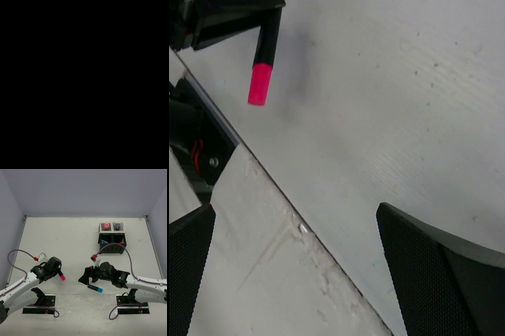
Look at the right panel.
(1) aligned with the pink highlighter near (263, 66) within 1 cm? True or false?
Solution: False
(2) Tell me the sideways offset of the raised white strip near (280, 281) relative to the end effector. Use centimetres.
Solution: 1.9 left
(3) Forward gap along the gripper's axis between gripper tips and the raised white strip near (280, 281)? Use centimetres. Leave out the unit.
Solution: 1.8
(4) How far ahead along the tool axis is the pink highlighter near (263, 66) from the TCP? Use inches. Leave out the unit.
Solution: 5.4
